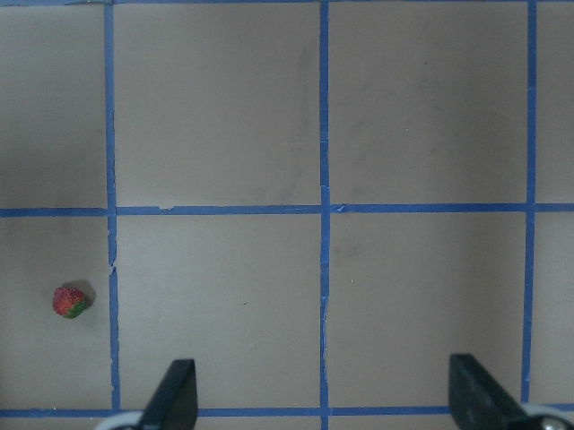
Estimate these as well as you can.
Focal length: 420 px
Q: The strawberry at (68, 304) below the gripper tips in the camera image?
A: no
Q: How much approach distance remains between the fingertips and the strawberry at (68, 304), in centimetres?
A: approximately 28.1 centimetres
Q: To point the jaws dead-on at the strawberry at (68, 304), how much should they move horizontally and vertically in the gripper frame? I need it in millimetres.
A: left 253 millimetres, then down 67 millimetres
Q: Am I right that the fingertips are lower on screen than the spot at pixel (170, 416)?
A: no
